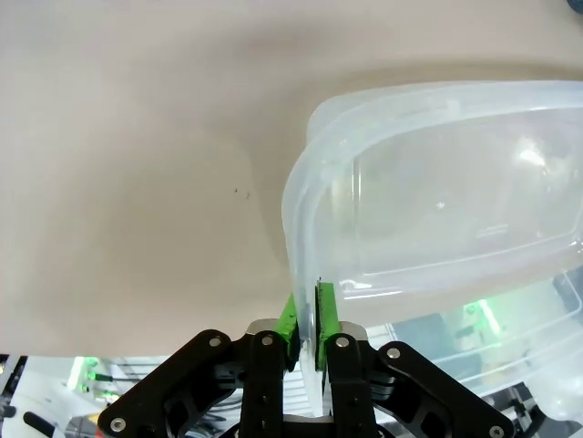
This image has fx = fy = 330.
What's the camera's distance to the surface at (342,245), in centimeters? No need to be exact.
23 cm
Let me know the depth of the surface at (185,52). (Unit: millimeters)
160 mm
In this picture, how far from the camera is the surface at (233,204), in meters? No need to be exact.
0.21 m
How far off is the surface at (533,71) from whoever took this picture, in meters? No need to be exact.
0.17 m
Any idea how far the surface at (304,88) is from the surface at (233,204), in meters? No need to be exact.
0.09 m
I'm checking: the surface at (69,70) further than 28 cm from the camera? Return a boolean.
false
